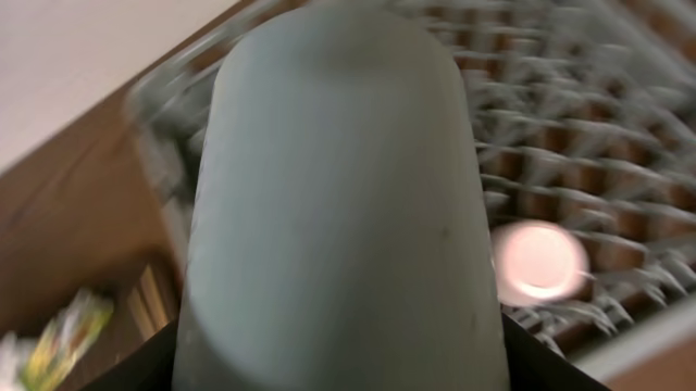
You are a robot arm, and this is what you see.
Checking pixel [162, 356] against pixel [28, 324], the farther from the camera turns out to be pixel [28, 324].
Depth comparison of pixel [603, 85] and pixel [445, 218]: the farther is pixel [603, 85].
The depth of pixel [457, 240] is sixty-six millimetres.
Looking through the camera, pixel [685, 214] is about three hundred one millimetres away.
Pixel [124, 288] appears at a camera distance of four hundred forty-nine millimetres.
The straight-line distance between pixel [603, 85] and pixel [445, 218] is three hundred eighty millimetres.
